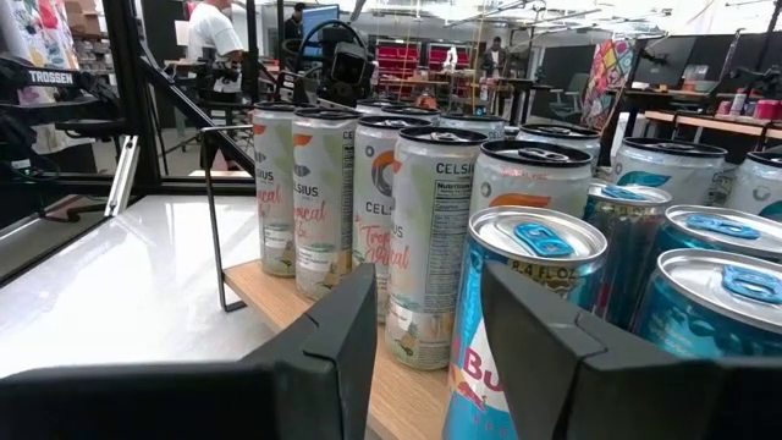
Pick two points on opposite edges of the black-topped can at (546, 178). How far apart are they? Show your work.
True span ~ 5.1 cm
Endpoints: (475, 175), (589, 180)
Span in the image = sqrt((589 - 475)**2 + (180 - 175)**2) = 114 px
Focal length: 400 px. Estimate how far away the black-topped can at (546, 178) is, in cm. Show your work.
Depth = focal length * true span / span in the image = 400 * 5.1 / 114 = 17.9 cm
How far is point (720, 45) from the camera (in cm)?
333.4
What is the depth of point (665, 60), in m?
3.596
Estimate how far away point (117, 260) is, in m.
0.467
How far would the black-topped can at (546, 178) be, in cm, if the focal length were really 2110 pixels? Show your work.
Depth = focal length * true span / span in the image = 2110 * 5.1 / 114 = 94.4 cm
